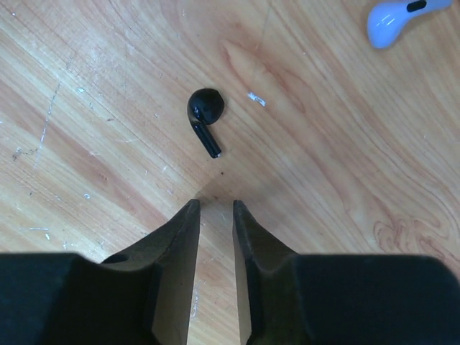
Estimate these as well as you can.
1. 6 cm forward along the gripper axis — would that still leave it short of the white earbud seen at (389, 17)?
no
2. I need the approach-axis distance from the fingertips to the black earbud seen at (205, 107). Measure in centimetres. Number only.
2
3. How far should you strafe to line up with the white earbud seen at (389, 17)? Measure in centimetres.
7 right
